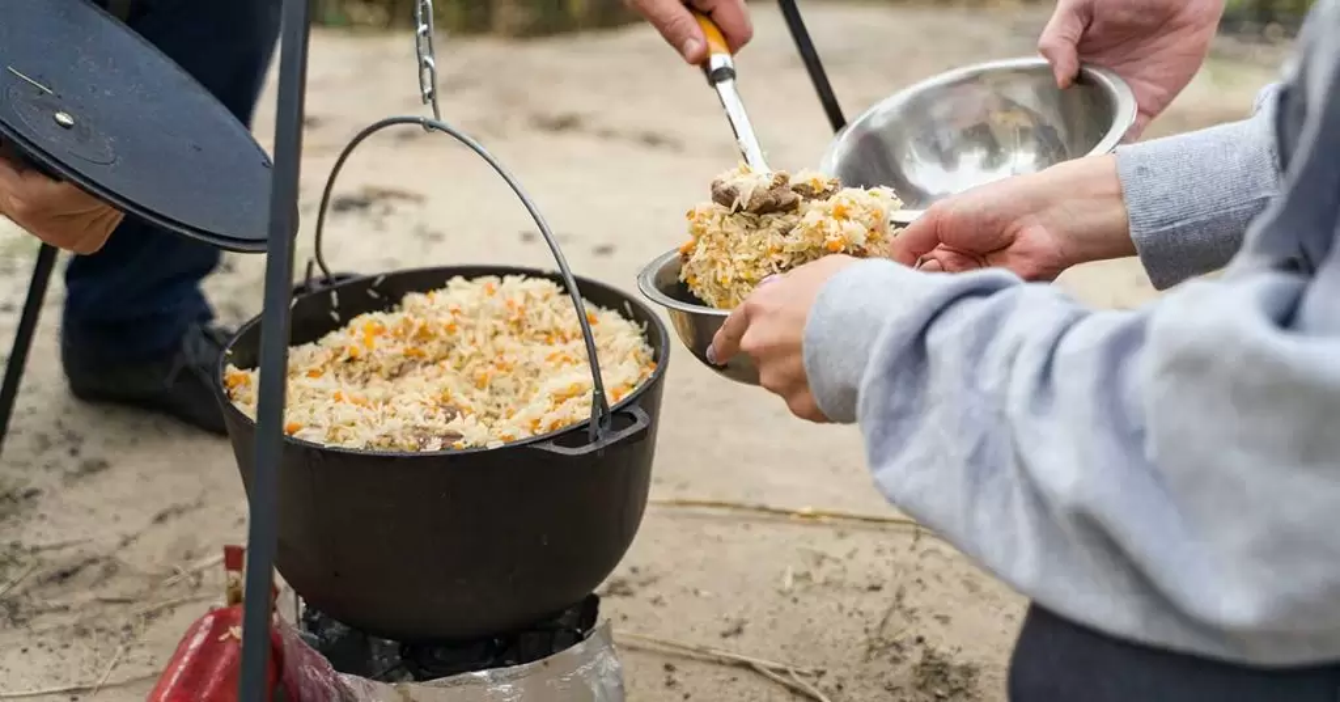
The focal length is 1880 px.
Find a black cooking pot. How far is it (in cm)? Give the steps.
Location: (452, 499)
Edge pixels: (251, 322), (597, 584)
Size in pixels = sqrt((597 - 251)**2 + (584 - 322)**2) = 434 px
Physical size ~ 28.2 cm
Distance from the camera = focal length * physical size / size in pixels = 1880 * 28.2 / 434 = 122.2 cm
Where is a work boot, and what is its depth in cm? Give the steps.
Location: (157, 380)
Edge pixels: (66, 377), (212, 380)
Size in pixels = sqrt((212 - 66)**2 + (380 - 377)**2) = 146 px
Physical size ~ 14.3 cm
Distance from the camera = focal length * physical size / size in pixels = 1880 * 14.3 / 146 = 184.1 cm
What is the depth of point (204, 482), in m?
1.75
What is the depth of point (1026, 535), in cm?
97.9
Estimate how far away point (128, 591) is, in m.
1.58
